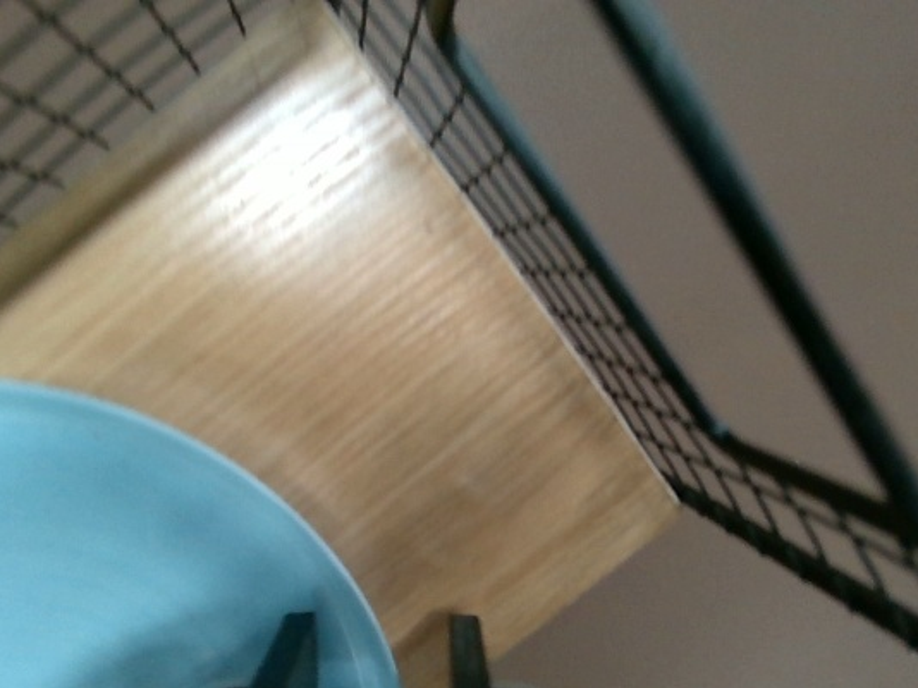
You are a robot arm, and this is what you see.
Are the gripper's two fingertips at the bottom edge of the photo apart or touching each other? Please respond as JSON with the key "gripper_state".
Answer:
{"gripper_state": "apart"}
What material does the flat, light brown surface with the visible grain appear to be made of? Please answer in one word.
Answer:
Wood
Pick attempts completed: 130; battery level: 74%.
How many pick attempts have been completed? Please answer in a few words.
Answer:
130 pick attempts
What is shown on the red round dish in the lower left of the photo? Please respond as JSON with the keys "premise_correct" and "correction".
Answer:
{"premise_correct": false, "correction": "The round dish in the lower left is light blue, not red."}
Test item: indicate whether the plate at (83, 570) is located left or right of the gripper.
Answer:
To reach the plate at (83, 570), the hand has to go left.
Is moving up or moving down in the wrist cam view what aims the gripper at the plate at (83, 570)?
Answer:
In the gripper's camera frame, the direction toward the plate at (83, 570) is up.
